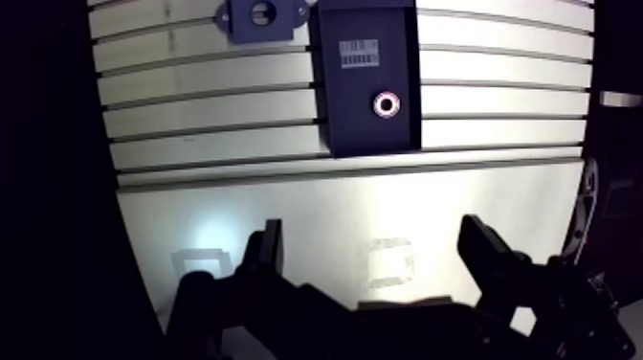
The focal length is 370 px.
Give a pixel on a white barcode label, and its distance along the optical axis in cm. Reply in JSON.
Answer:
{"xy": [359, 54], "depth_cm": 45.5}

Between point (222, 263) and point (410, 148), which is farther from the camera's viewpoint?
point (222, 263)

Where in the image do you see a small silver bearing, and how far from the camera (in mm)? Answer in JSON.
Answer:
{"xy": [387, 104], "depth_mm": 482}

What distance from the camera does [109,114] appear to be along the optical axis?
1.551 feet

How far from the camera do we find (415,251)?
0.58 meters

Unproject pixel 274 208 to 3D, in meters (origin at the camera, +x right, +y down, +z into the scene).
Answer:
(-0.048, 0.035, 0.532)

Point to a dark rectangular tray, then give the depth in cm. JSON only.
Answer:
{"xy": [368, 129], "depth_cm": 49.6}

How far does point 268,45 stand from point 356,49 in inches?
4.51

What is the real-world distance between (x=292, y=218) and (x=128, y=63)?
328 millimetres

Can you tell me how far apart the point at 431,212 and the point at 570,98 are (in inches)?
12.65

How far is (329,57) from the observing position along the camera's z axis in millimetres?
456

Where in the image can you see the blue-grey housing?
(262, 13)

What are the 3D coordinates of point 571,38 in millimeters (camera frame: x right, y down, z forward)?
(433, -238, 452)

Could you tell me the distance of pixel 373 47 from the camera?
0.45 m

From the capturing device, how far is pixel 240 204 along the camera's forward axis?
1.726 feet

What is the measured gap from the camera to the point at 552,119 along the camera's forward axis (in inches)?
20.04

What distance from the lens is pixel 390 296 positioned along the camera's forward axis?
2.009 ft

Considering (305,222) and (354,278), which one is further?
(354,278)

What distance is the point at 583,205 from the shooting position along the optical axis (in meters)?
0.56

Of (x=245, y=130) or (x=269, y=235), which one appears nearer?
(x=269, y=235)

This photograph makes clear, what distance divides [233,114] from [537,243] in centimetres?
58.1

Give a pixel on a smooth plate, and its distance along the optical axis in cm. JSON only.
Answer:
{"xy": [286, 206], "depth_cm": 53.3}
